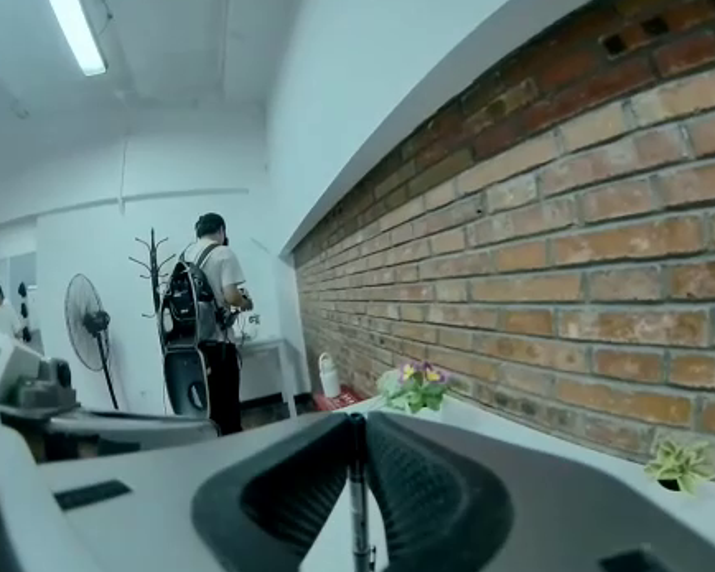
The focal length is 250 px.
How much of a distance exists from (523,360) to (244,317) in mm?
2164

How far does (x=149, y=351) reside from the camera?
1.75 metres

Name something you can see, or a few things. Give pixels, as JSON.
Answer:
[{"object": "black marker", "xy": [356, 505]}]

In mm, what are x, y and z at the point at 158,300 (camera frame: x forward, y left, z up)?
(1743, 1658, -120)

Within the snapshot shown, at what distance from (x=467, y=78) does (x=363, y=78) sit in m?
0.30

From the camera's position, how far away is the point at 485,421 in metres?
0.46

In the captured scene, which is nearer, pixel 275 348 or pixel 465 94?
pixel 465 94

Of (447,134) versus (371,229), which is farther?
(371,229)

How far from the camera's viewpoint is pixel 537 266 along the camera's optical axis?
37.8cm

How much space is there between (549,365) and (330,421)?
0.45 m

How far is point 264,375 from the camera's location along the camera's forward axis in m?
2.20

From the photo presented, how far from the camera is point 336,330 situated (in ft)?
4.52

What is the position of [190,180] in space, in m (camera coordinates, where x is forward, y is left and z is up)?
(2.003, 1.593, 1.013)

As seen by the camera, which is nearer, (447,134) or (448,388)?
(447,134)

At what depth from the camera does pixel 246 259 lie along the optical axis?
2.20 metres

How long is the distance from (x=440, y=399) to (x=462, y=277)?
27.2 centimetres

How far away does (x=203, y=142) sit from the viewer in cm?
205.5

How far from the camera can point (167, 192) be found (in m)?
1.91
